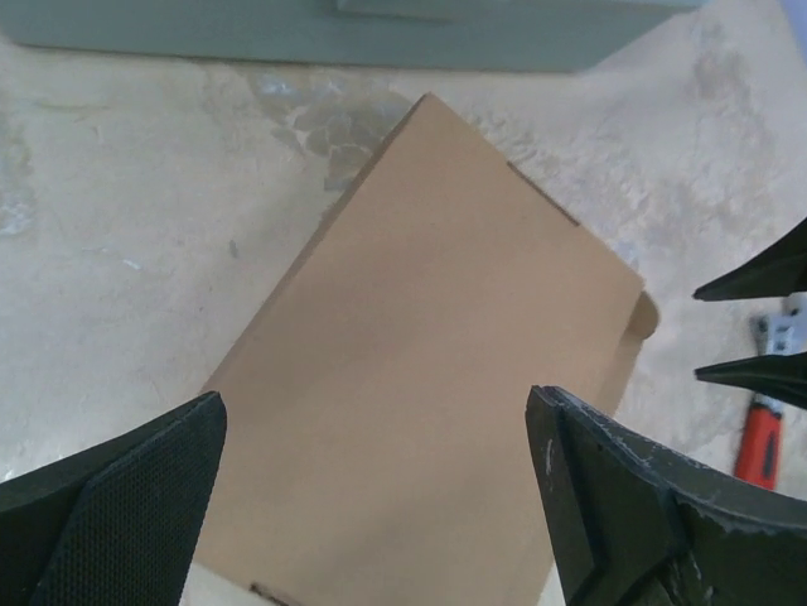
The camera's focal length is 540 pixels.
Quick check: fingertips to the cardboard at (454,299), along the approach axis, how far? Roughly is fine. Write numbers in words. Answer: Eleven centimetres.
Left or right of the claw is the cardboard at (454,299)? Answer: Right.
